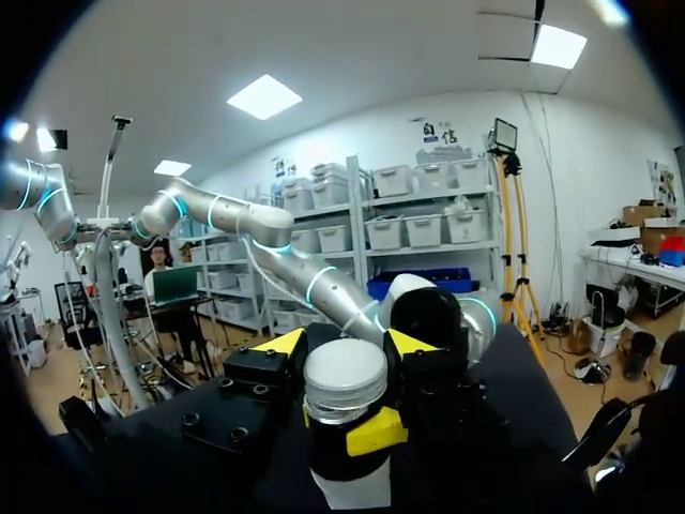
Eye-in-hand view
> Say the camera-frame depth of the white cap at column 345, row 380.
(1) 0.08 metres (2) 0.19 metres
(1)
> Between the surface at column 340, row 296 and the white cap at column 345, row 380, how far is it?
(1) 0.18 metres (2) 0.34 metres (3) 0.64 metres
(2)
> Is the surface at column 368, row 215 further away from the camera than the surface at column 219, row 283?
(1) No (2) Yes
(1)
